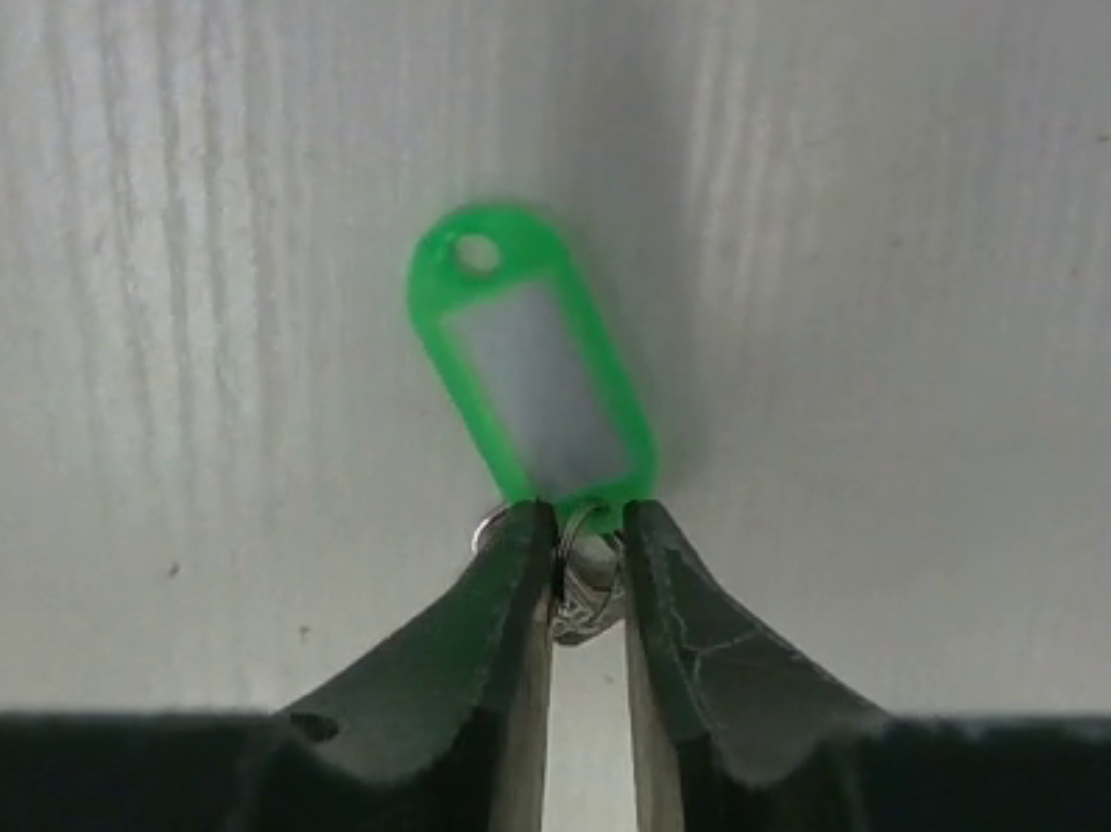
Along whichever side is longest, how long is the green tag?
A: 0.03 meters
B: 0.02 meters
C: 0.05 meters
C: 0.05 meters
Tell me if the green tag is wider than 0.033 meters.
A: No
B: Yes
A: No
